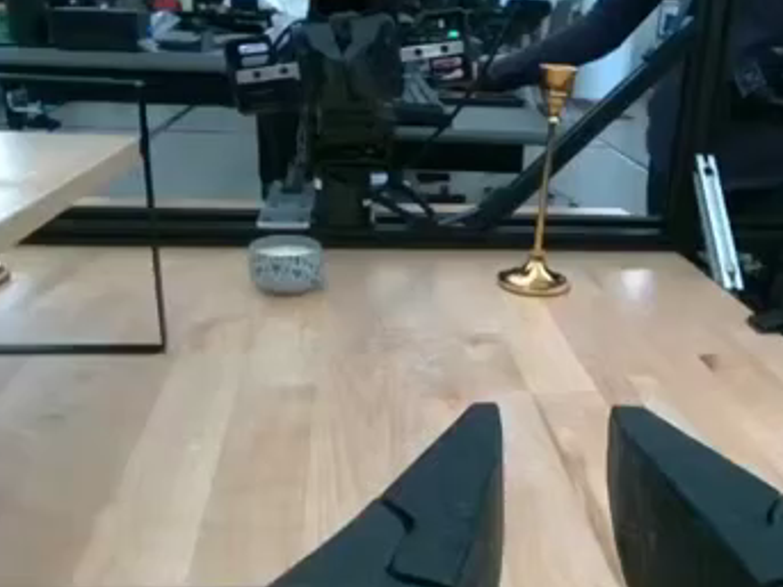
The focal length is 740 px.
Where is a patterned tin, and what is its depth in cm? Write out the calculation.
Pixel: (286, 266)
Endpoints: (249, 266), (323, 266)
Span in the image = 323 − 249 = 74 px
Physical span ≈ 6.0 cm
Depth = focal length × physical span ÷ span in the image = 740 × 6.0 ÷ 74 = 60.0 cm
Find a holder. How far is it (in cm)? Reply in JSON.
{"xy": [539, 188], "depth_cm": 72.3}
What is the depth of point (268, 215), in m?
0.749
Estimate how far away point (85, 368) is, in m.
0.488
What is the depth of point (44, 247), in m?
0.688
